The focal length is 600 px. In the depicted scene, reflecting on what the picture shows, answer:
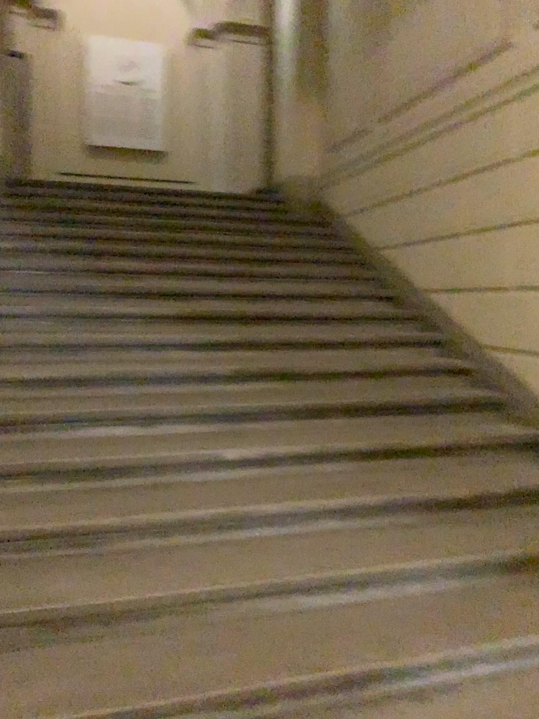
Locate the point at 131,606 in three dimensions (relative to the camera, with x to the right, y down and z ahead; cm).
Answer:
(-44, 79, 190)

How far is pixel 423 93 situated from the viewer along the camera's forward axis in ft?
13.9

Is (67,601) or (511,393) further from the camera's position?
(511,393)

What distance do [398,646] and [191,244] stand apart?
341 cm

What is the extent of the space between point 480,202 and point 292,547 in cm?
248

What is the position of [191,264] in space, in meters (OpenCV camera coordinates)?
(-0.57, -0.67, 4.32)

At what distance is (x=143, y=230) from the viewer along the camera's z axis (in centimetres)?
476

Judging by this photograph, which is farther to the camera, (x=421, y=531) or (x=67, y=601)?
(x=421, y=531)

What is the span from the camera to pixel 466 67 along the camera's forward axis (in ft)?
12.4

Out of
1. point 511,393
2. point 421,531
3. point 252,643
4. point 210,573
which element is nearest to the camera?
point 252,643

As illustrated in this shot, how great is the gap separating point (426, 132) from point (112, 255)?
238 cm

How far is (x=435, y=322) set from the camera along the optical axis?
399cm

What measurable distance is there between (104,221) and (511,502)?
3.69 m

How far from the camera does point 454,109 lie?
3.88 m

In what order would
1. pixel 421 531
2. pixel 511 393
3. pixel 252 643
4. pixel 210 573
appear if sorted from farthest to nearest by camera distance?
1. pixel 511 393
2. pixel 421 531
3. pixel 210 573
4. pixel 252 643

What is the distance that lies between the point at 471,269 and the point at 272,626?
8.50 feet

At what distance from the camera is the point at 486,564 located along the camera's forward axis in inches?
89.5

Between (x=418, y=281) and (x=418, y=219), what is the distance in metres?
0.44

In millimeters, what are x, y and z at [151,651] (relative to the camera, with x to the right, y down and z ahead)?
(-355, 877, 1794)

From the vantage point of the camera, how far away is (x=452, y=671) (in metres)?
1.89

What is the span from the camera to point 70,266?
412 centimetres

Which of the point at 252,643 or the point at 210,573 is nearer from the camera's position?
the point at 252,643

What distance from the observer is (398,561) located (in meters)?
2.20
